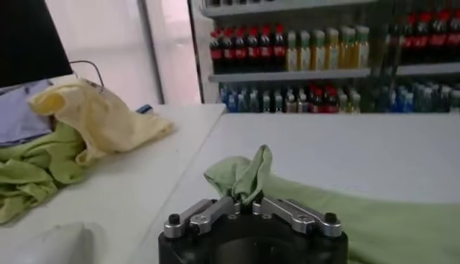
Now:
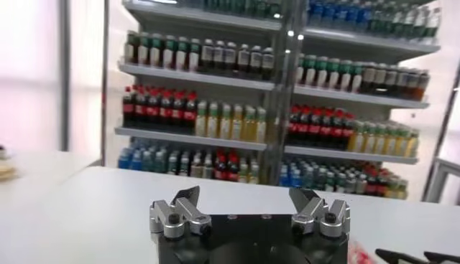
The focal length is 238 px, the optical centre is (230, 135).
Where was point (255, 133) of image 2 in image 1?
[356, 57]
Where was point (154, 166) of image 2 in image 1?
[249, 108]
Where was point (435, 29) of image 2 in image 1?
out of view
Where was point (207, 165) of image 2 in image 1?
[303, 100]
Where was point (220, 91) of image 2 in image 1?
[308, 16]
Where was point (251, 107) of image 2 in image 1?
[348, 28]
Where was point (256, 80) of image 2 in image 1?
out of view
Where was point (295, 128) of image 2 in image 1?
[409, 43]
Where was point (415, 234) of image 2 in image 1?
out of view
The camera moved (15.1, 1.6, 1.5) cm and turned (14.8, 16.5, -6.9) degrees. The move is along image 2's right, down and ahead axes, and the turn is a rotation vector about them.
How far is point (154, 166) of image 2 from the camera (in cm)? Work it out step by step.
In image 1: (249, 108)
Lens distortion: small
With the camera's turn undone = (249, 108) rotated by (-14.8, -16.5, 6.9) degrees = (179, 168)
Shift in x = 179 - 154 = 25 px
Pixels from centre = 179 - 230 = -51 px
Depth = (focal length * move right - pixels from centre * move ahead) / shift = (238 * 15.1 - (-51) * 1.5) / 25 = (3593.8 - (-76.5)) / 25 = 3670.3 / 25 = 146.8 cm
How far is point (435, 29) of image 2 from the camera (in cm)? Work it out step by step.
In image 1: out of view, so can't triangulate
Estimated depth ~ 144.5 cm
